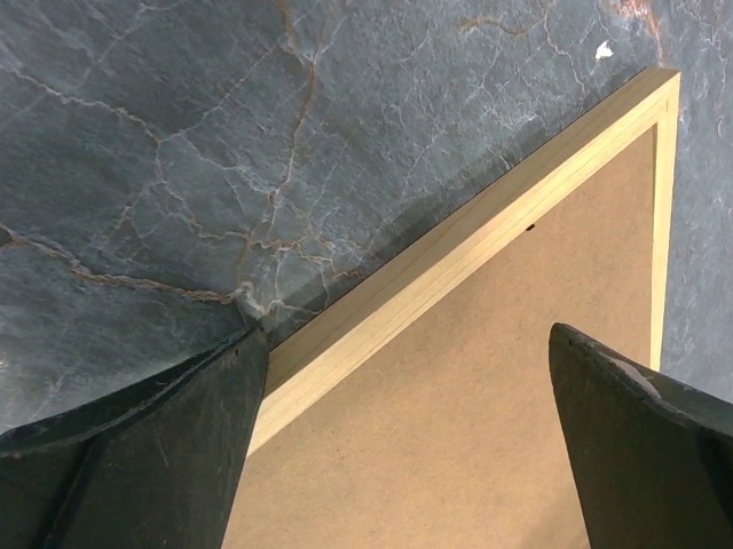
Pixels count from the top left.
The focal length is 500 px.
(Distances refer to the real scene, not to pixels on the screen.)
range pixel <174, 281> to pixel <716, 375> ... 54.2 centimeters
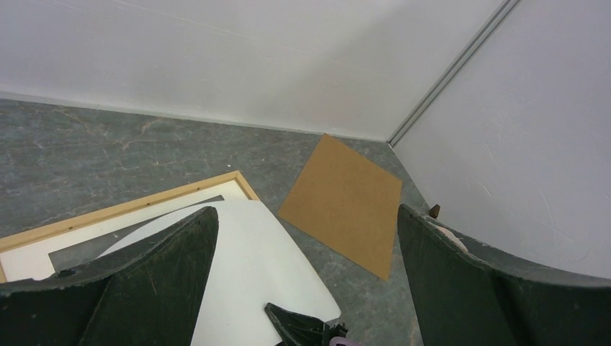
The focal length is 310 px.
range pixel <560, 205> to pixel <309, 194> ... 61.1 centimeters
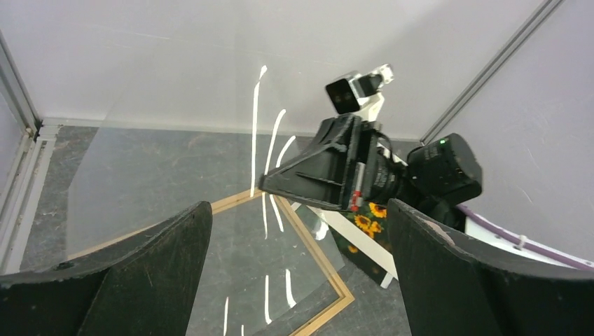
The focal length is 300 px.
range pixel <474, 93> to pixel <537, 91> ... 18.2 centimeters
